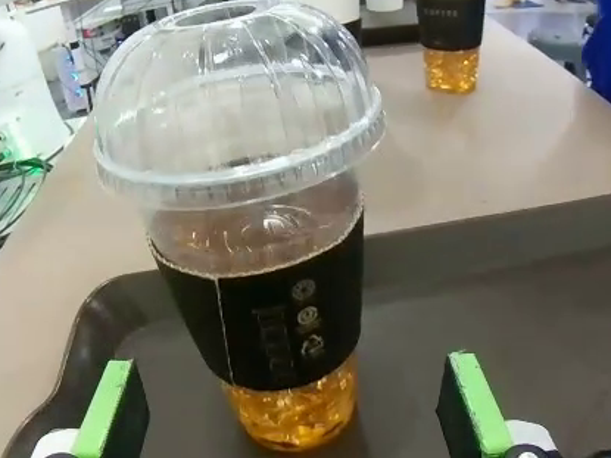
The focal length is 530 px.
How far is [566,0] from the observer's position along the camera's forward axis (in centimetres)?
440.6

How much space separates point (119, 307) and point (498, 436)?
0.826ft

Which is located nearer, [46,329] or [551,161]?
[46,329]

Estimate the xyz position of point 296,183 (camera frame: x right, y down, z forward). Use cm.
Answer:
(-0.2, -1.1, 13.4)

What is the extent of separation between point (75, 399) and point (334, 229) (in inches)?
6.89

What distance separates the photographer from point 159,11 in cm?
231.6

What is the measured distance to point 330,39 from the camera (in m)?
0.140

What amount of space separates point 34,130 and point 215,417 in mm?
781

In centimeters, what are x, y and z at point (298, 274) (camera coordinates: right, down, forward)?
(-0.2, 1.3, 15.6)

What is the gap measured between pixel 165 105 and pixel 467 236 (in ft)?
0.735

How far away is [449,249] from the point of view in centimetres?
31.0

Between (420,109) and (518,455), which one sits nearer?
(518,455)

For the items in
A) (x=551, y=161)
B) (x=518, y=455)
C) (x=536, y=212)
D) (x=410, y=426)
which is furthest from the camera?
(x=551, y=161)

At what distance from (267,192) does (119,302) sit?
204mm

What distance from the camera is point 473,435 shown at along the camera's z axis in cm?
10.5

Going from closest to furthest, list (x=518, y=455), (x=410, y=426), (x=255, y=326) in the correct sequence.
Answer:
(x=518, y=455) → (x=255, y=326) → (x=410, y=426)

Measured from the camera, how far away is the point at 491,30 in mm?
731

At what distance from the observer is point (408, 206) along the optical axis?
0.382 metres

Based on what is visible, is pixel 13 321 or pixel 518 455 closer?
pixel 518 455

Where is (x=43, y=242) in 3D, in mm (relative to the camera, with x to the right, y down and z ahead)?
(-216, 12, 405)

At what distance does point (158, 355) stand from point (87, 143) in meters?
0.358

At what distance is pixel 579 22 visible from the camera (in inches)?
147.24

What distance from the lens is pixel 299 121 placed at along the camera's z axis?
0.134 meters
